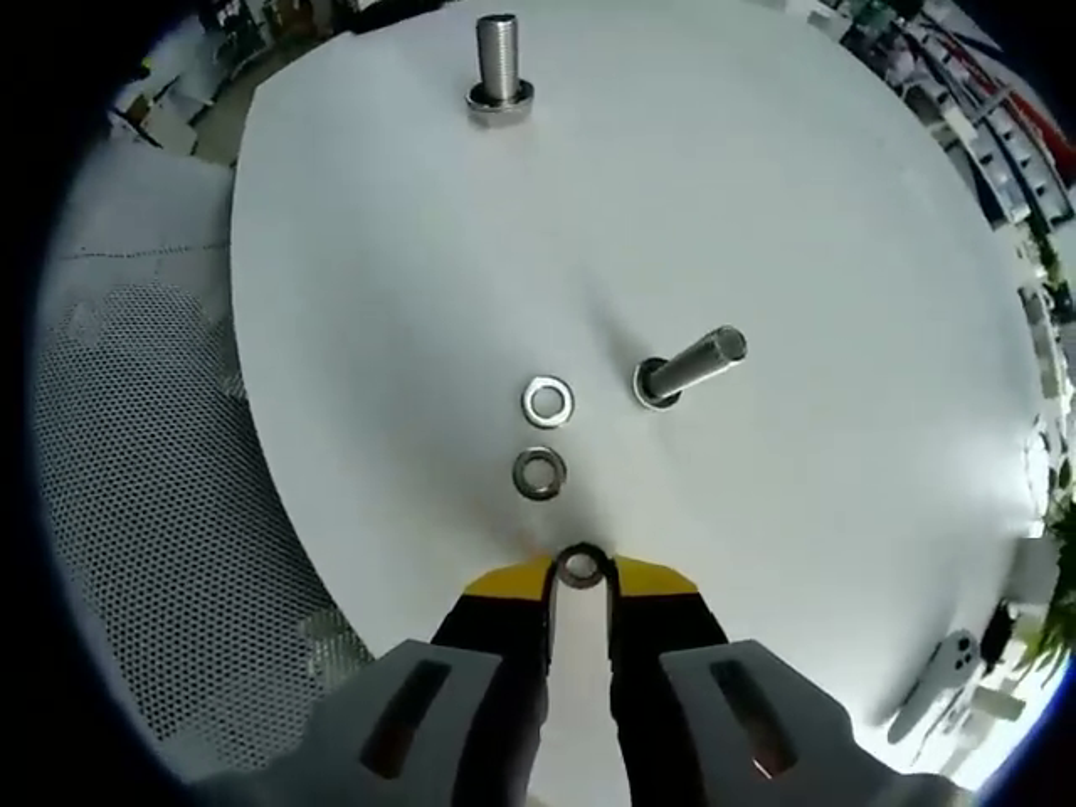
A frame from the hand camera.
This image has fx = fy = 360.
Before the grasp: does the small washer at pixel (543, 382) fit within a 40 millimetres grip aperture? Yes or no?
yes
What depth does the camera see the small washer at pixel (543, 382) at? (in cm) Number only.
13.3
